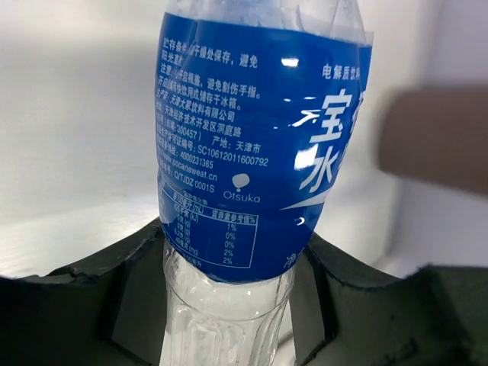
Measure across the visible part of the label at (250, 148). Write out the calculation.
Actual span: about 7.1 cm
Endpoints: (232, 281), (267, 28)
Span in the image = sqrt((267 - 232)^2 + (281 - 28)^2) = 255 px
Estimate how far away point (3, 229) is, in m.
0.19
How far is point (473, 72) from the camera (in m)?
0.56
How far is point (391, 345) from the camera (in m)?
0.05
